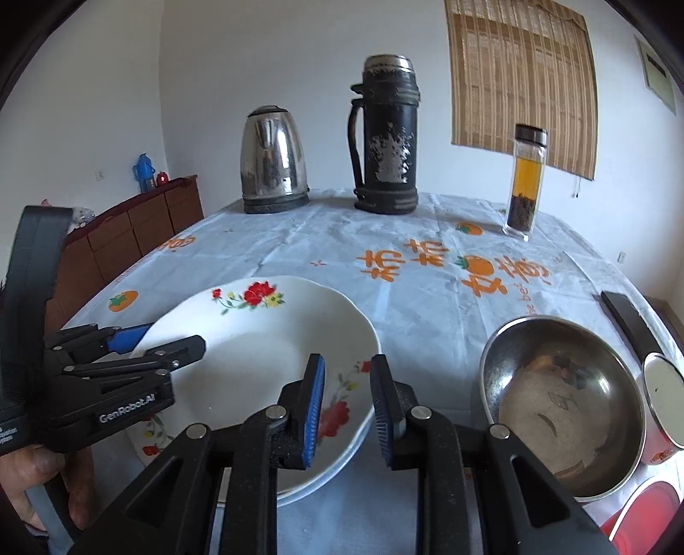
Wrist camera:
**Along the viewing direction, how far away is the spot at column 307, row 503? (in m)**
Estimated at 0.112m.

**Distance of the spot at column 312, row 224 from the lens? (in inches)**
Somewhere near 18.2in.

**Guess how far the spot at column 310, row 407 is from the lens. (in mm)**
83mm or so.

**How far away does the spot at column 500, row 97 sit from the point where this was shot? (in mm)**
The depth is 1138mm.

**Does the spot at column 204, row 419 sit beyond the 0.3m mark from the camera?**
no

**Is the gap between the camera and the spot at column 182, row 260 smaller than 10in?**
no

